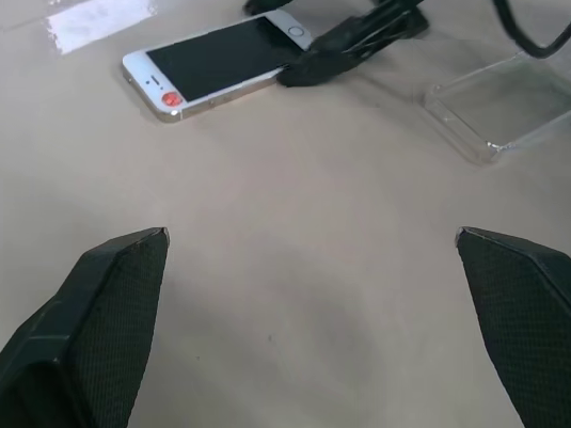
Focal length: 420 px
I'd like the distance from the camera to the spot at pixel (308, 63). Answer in centimetres.
24.5 centimetres
Check which of the spot at pixel (262, 254) and the spot at pixel (287, 5) is farther from the camera.
The spot at pixel (287, 5)
What is the distance between the camera and the spot at pixel (160, 46)? Answer in centimetres.
24.9 centimetres
Does the camera see the spot at pixel (368, 127) at a greater distance than the spot at pixel (63, 413)? Answer yes or no.
Yes
Distance of the spot at pixel (76, 3) from the lens? Answer in centimetres.
26.8 centimetres
How far off is the spot at pixel (63, 413) from the spot at pixel (368, 127)? Answer in centimetres.
21.0 centimetres
